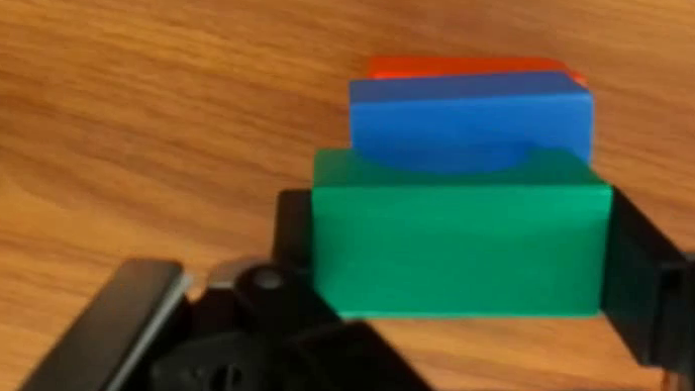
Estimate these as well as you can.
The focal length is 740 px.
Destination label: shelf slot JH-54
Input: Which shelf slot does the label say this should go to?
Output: The label says it should go to shelf slot JH-54.
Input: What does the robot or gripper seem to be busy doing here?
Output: Gripping and stacking coloured blocks
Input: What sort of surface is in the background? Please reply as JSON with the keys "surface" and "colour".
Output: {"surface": "wood grain", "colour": "warm brown"}
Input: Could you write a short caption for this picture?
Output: A black gripper closes around a green block, with blue and red pieces just beyond it.
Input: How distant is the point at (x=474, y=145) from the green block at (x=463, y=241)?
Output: Straight line: 2.8 centimetres.
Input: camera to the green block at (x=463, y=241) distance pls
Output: Depth: 15.6 centimetres.
